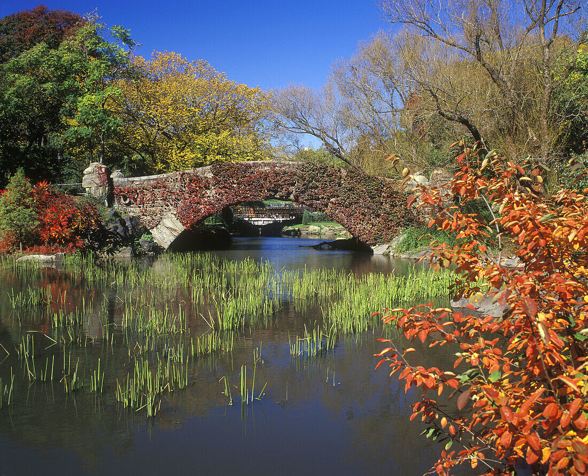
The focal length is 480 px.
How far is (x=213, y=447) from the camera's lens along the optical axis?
3695mm

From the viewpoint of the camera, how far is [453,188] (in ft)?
9.24

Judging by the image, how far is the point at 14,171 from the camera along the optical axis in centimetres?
2202

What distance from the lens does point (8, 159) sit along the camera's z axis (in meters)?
22.1

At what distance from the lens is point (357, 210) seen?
62.4ft

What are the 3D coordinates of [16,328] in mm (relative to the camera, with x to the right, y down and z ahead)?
(-3923, 1279, 6738)

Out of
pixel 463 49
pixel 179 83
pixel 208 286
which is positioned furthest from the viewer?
pixel 179 83

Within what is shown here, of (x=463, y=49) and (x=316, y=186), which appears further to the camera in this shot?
(x=316, y=186)

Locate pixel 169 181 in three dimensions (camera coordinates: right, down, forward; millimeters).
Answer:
(-4789, -2183, 18344)

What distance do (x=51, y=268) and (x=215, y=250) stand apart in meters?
7.68

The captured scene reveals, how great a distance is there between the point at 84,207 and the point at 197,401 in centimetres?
1296

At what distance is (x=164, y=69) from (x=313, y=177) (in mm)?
13021

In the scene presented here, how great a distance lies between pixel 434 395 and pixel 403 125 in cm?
2042

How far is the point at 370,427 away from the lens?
4102 mm

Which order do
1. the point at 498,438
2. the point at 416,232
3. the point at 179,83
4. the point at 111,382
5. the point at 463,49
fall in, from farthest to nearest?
the point at 179,83 > the point at 416,232 > the point at 463,49 > the point at 111,382 > the point at 498,438

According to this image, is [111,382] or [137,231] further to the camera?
[137,231]

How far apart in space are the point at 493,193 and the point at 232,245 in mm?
20633

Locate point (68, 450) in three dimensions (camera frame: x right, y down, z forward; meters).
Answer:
(-1.70, 1.59, 3.58)

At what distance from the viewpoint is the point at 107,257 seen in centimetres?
1579

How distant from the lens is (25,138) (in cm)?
2481

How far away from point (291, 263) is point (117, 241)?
627cm

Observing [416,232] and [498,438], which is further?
[416,232]

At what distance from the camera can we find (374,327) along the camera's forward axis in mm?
7277
